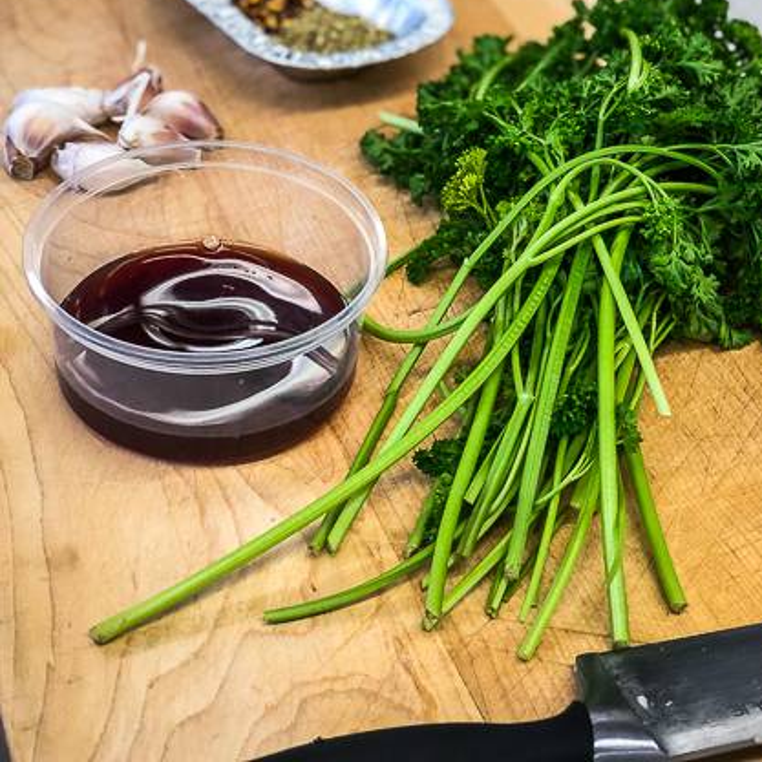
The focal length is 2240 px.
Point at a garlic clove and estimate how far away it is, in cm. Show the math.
Pixel: (90, 156)
Opposite edges: (52, 159), (147, 172)
Size in the image = √((147 − 52)² + (172 − 159)²) = 96 px
True size ≈ 3.2 cm
Depth = focal length × true size ÷ size in the image = 2240 × 3.2 ÷ 96 = 74.7 cm
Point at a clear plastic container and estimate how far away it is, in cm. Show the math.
Pixel: (222, 373)
Opposite edges: (50, 318), (382, 267)
Size in the image = √((382 − 50)² + (318 − 267)²) = 336 px
True size ≈ 10.4 cm
Depth = focal length × true size ÷ size in the image = 2240 × 10.4 ÷ 336 = 69.3 cm
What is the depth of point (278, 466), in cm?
66.5
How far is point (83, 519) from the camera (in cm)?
64.1
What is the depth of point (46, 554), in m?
0.630
